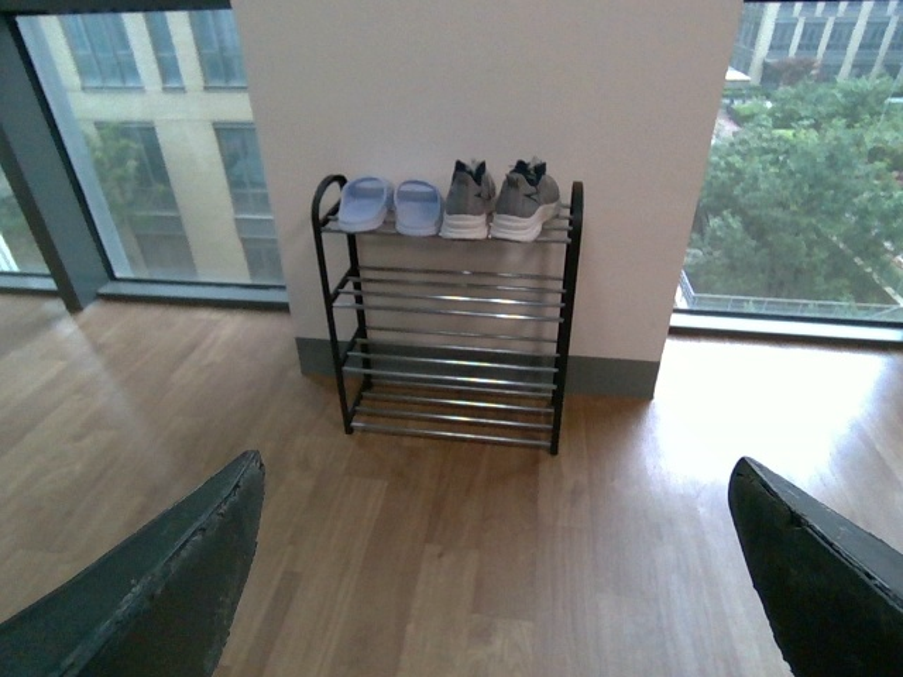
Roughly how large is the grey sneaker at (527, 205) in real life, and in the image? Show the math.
True size ≈ 14.3 cm
Edges: (519, 239), (539, 161)
Size in pixels = √((539 − 519)² + (239 − 161)²) = 81 px
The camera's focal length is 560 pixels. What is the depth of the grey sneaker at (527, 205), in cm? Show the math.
Depth = focal length × true size / size in pixels = 560 × 14.3 / 81 = 98.9 cm
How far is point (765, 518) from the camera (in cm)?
8.9
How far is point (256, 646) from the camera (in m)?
0.880
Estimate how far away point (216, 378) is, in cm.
149.6
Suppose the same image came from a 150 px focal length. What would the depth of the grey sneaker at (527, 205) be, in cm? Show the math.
Depth = focal length × true size / size in pixels = 150 × 14.3 / 81 = 26.5 cm
